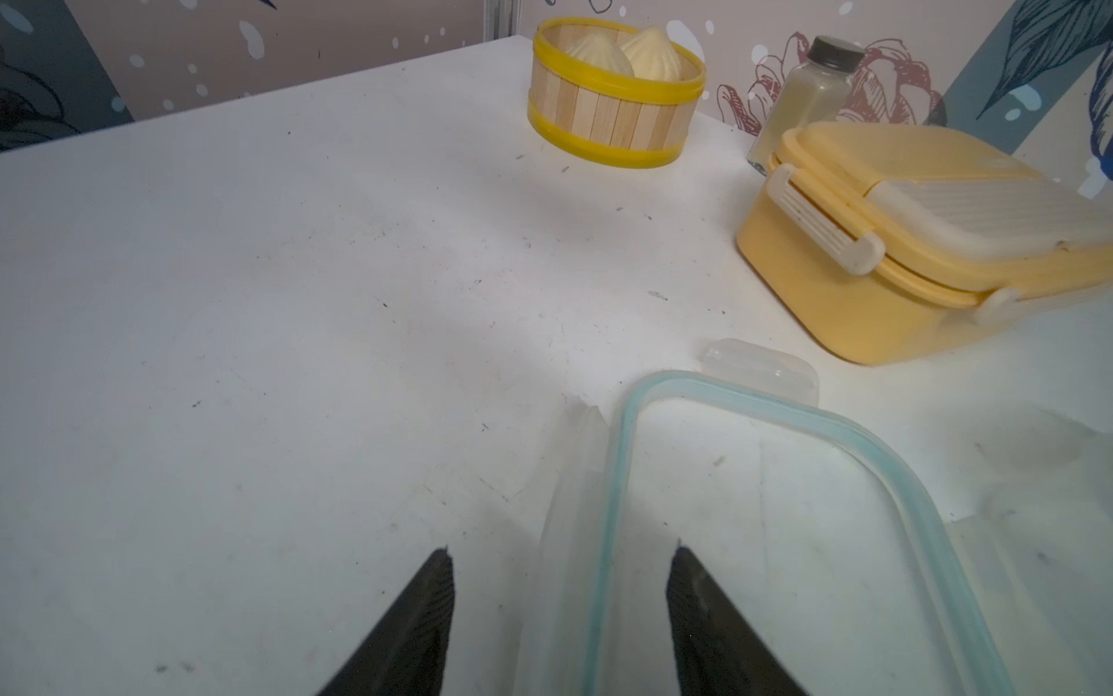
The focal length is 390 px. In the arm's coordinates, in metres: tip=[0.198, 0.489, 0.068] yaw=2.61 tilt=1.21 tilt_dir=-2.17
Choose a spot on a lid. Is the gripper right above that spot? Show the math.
Lid: pixel (782, 530)
Spot straight below the gripper: (531, 613)
Offset right in the image: about 0.110 m
Offset up in the image: about 0.034 m
Image right, in the arm's axes = (cos(yaw), sin(yaw)) = (cos(2.61), sin(2.61)) = (-0.862, 0.507)
Image up, in the arm's axes = (-sin(yaw), cos(yaw)) = (-0.507, -0.862)
Move = offset right * image right + offset up * image up = 0.110 * (-0.862, 0.507) + 0.034 * (-0.507, -0.862) = (-0.112, 0.026) m
New position = tip + move = (0.198, 0.489) + (-0.112, 0.026) = (0.086, 0.515) m
Distance to move = sqrt((-0.112)^2 + 0.026^2) = 0.115 m
Lined up (within 0.02 m)? 0.115 >= 0.02, so no
